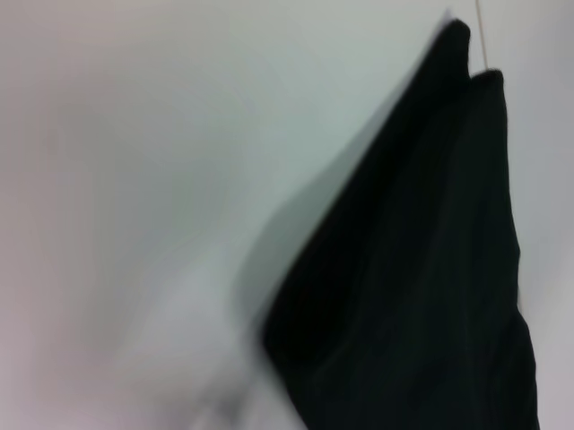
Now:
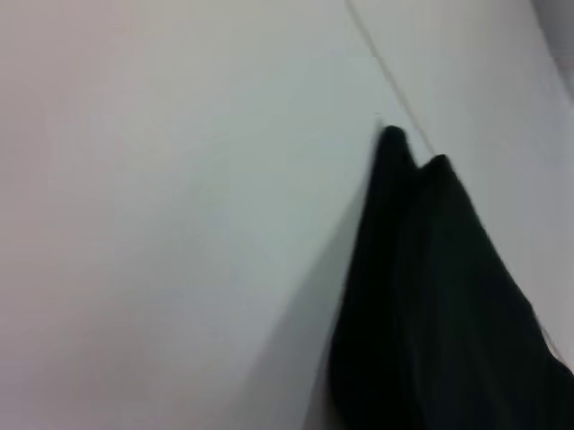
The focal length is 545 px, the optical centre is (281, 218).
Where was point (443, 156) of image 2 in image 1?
[496, 72]
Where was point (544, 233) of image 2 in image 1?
[554, 199]
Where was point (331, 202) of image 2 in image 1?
[378, 73]
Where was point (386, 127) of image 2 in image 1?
[453, 20]
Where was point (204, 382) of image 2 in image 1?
[211, 184]
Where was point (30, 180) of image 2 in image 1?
out of view
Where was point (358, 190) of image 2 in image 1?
[406, 74]
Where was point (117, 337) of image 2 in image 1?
[144, 103]
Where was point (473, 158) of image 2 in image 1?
[521, 96]
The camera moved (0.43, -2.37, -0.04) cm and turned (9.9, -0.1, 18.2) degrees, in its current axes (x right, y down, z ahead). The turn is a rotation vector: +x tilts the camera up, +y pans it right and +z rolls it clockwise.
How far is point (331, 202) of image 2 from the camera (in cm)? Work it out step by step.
Same point in image 1: (378, 73)
Lens distortion: small
With the camera's turn undone = (378, 73) rotated by (-9.9, 0.1, -18.2) degrees = (342, 147)
Disparity in y = 147 − 202 = -55 px
Pixels from centre = 147 − 218 = -71 px
Depth = (focal length × move down − pixels from centre × move ahead) / disparity = (545 × (-2.37) − (-71) × (-0.04)) / (-55) = (-1291.65 − 2.84) / (-55) = -1294.49 / (-55) = 23.5 cm
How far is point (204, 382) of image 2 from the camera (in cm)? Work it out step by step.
Same point in image 1: (211, 184)
Lens distortion: small
With the camera's turn undone = (211, 184) rotated by (-9.9, 0.1, -18.2) degrees = (219, 301)
Disparity in y = 301 − 382 = -81 px
Pixels from centre = 301 − 218 = 83 px
Depth = (focal length × move down − pixels from centre × move ahead) / disparity = (545 × (-2.37) − 83 × (-0.04)) / (-81) = (-1291.65 − (-3.32)) / (-81) = -1288.33 / (-81) = 15.9 cm
